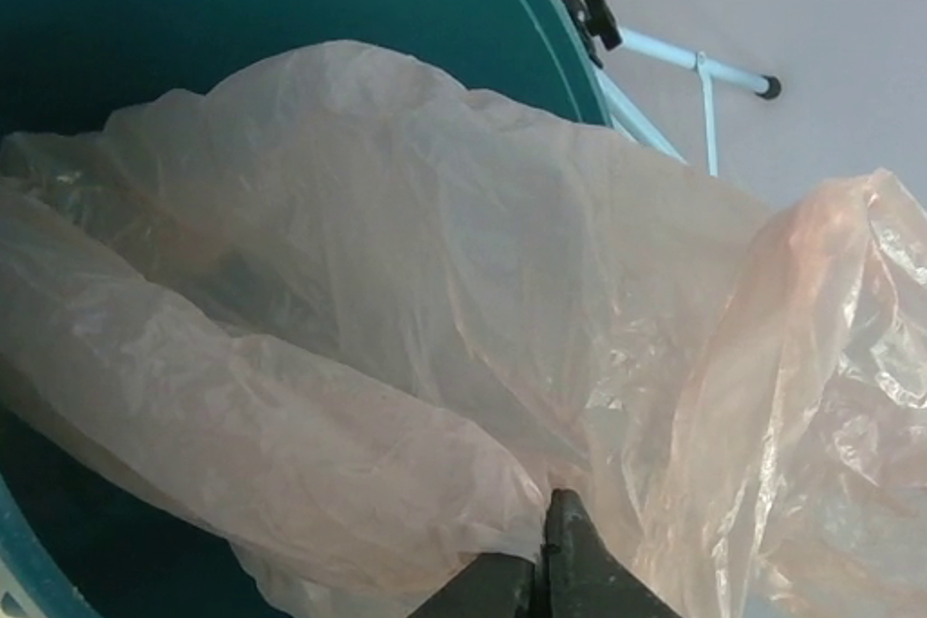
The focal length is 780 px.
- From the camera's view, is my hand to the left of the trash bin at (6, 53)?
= No.
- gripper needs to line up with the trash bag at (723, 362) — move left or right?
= right
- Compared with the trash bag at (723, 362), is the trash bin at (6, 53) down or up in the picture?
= up
